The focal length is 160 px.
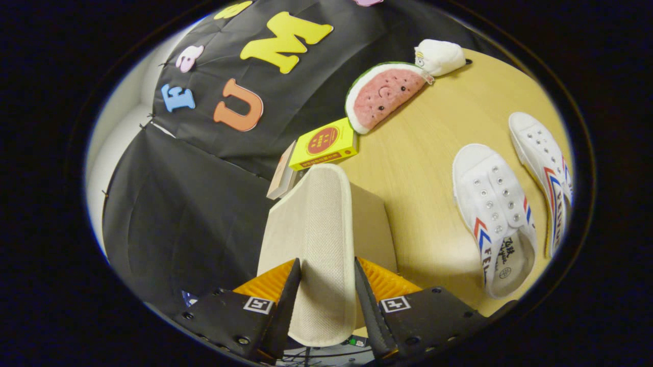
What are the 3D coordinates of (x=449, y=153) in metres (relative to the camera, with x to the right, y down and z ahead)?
(0.212, -0.070, 0.234)

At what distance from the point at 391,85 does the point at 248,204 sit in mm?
1033

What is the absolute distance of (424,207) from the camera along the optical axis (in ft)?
0.80

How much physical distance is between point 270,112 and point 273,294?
34.02 inches

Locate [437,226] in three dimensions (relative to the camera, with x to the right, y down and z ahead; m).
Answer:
(0.161, 0.069, 0.205)

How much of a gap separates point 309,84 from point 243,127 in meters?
0.48

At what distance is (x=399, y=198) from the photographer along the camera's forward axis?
11.68 inches

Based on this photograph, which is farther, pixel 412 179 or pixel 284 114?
pixel 284 114

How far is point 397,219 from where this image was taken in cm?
27.7

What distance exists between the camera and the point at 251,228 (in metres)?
0.92

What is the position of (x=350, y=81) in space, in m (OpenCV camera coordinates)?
(0.083, -0.514, 0.557)

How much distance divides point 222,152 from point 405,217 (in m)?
1.14

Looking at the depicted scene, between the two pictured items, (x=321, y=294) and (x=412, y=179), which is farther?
(x=412, y=179)

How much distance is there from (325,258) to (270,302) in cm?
7.4

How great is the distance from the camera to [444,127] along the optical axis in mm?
258

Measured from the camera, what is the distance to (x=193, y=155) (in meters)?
0.82

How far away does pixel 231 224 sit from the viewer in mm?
860

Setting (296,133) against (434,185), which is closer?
(434,185)

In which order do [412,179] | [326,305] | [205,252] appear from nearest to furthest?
[326,305] < [412,179] < [205,252]

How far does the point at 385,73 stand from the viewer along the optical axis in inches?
12.16

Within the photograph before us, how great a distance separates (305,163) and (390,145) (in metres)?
0.29

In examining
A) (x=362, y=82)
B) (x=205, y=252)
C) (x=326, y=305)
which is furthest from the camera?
(x=205, y=252)

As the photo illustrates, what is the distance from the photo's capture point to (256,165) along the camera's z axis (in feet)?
3.35
